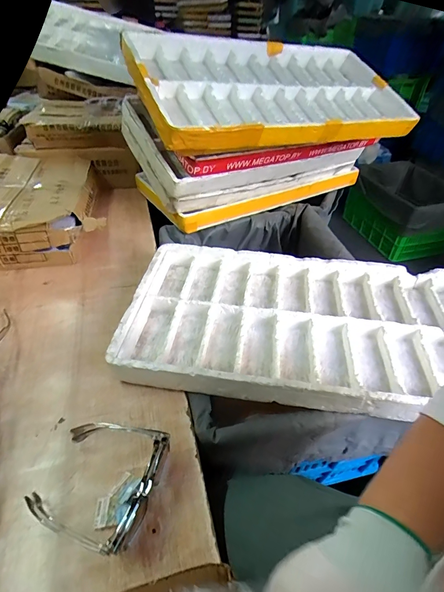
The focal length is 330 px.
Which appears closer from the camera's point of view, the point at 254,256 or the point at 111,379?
the point at 111,379

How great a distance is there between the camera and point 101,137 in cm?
104.9

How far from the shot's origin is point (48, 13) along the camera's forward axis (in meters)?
1.283

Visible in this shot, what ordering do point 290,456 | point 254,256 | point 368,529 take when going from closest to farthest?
point 368,529 → point 290,456 → point 254,256

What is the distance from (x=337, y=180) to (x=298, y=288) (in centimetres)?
60.2

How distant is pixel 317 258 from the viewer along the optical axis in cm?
76.3

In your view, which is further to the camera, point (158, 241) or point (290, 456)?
point (158, 241)

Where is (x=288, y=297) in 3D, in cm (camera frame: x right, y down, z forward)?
(14.5, 0.2, 72.1)

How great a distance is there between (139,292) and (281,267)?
32.9 cm

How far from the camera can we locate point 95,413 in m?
0.540

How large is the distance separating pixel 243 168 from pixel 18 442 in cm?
76.9

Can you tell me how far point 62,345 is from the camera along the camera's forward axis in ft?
2.100

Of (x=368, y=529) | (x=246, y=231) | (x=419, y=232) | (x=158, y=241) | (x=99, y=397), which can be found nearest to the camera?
(x=368, y=529)

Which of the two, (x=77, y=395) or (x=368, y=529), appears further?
(x=77, y=395)

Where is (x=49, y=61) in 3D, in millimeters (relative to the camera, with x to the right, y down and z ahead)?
(-608, -823, 1159)

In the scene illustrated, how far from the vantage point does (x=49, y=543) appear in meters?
0.416

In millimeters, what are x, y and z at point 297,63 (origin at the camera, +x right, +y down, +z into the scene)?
(207, -641, 910)

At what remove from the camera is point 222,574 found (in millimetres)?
354

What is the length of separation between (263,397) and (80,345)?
361 mm

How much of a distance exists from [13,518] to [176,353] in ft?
1.054

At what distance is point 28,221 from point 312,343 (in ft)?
2.253

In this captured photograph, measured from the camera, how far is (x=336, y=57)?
899 millimetres

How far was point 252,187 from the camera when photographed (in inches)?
37.77
